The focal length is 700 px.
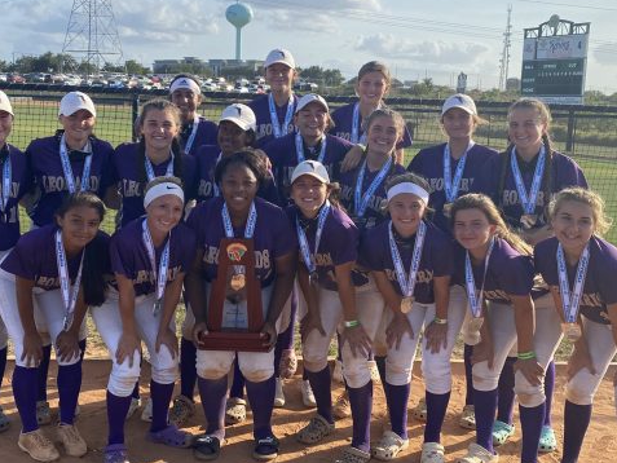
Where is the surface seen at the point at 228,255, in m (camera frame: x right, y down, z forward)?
(-0.51, 0.15, 4.39)

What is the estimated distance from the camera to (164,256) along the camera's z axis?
432 centimetres

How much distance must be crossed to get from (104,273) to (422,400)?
2.73 metres

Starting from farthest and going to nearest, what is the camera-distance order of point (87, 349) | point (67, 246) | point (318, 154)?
point (87, 349) > point (318, 154) > point (67, 246)

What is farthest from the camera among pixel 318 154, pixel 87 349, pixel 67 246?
pixel 87 349

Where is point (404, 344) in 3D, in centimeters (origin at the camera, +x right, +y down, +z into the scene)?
(62, 73, 455)

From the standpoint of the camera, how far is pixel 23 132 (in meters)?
23.8

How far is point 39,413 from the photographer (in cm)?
493

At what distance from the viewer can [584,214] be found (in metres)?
3.89

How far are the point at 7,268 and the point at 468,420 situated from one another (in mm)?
3391

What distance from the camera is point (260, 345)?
444 cm

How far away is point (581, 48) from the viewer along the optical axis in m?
43.3

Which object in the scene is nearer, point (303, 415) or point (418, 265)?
point (418, 265)

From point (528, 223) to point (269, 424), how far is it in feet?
7.36

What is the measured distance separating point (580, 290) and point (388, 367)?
1331mm

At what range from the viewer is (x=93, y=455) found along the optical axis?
4548mm

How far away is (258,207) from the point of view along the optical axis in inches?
175

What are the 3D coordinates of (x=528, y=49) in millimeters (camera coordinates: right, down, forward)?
(14373, -11900, 46039)

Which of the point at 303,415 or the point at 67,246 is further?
the point at 303,415

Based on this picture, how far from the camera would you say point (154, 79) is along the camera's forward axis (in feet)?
227

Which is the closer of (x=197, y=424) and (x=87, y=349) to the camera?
(x=197, y=424)

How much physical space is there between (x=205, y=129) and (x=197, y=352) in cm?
171

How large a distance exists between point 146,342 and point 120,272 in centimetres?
59
